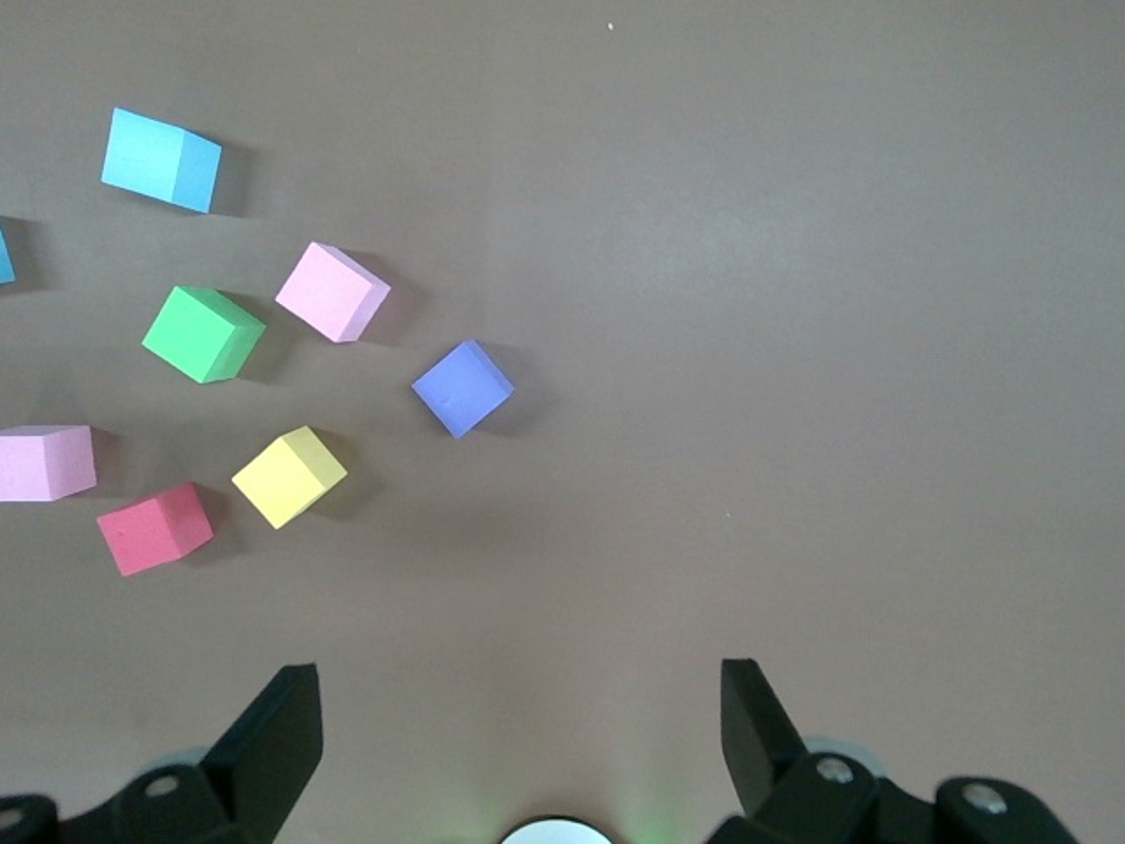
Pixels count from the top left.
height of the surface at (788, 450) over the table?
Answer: 0.0 centimeters.
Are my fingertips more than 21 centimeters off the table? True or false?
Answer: True.
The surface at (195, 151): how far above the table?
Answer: 3.9 centimeters.
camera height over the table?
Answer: 63.3 centimeters.
